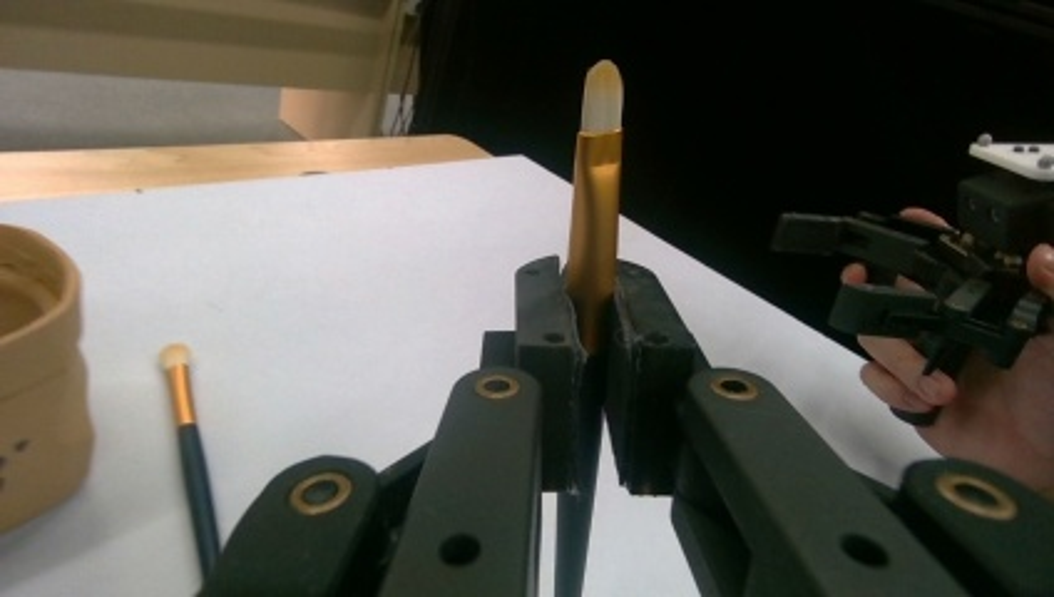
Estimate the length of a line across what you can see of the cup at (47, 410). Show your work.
Actual span ≈ 8.5 cm
Edges: (47, 240), (47, 511)
Apparent span = 511 − 240 = 271 px
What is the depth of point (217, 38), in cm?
136.8
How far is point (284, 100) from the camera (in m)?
2.12
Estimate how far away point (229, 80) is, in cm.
144.8
